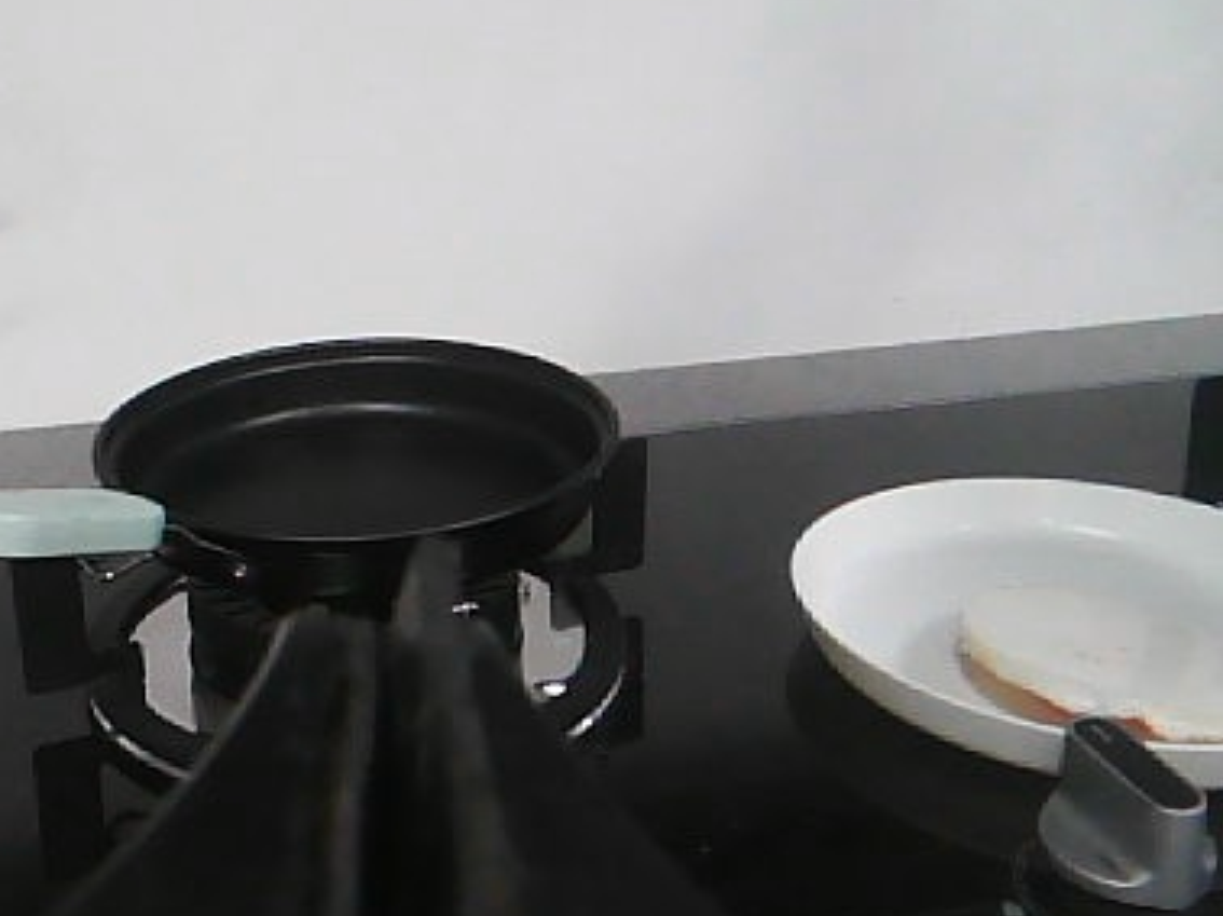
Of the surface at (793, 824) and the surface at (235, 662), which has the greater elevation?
surface at (235, 662)
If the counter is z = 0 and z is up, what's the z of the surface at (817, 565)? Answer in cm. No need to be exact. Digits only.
2
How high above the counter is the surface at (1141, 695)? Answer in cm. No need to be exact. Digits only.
3
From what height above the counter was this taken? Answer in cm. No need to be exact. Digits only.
27
